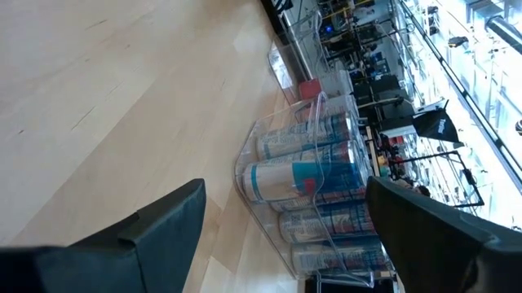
my fingertips and the can at 287,141, less than 500 mm apart? Reply YES or NO. YES
